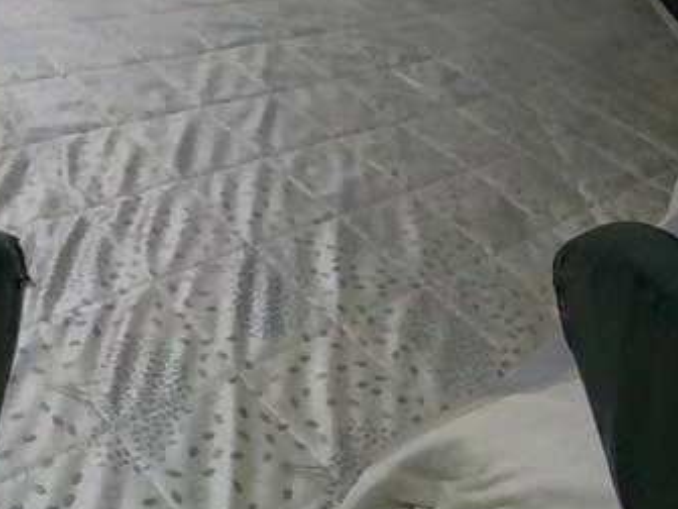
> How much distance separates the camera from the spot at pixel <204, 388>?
53.6 cm or so.
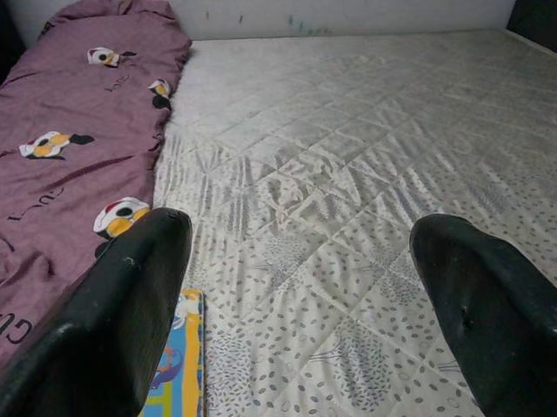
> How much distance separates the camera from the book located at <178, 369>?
39.2 cm or so.
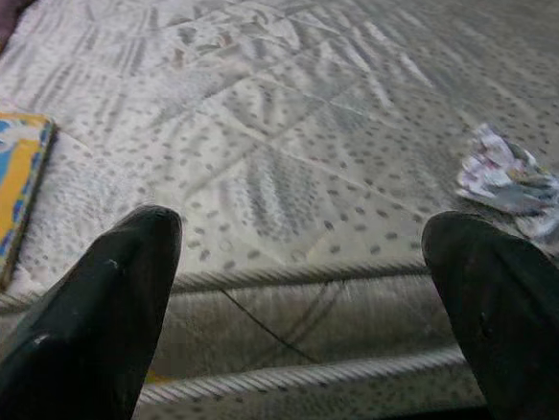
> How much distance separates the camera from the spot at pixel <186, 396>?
25.0 cm or so.
